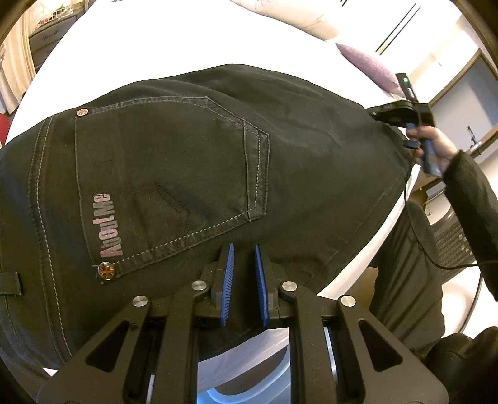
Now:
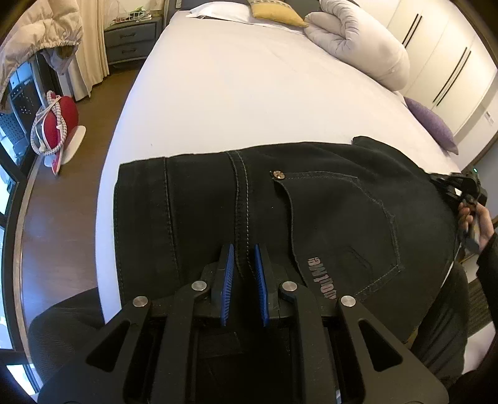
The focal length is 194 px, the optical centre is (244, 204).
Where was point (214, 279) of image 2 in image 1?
on the gripper
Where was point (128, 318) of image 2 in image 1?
on the gripper
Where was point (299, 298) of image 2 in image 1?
on the gripper
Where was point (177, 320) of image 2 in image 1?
on the gripper
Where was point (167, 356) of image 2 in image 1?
on the gripper
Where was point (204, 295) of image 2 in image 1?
on the gripper
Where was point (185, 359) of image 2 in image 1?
on the gripper
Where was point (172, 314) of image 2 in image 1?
on the gripper
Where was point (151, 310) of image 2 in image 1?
on the gripper
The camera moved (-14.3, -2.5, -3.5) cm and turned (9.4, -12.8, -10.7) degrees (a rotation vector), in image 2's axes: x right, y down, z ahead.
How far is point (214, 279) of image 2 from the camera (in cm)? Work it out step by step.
Match in image 1: it moves with the camera, so can't triangulate
Depth by eye ≈ 8.4 cm
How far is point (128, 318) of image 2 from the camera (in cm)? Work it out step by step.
Match in image 1: it moves with the camera, so can't triangulate
Depth by eye ≈ 5.3 cm
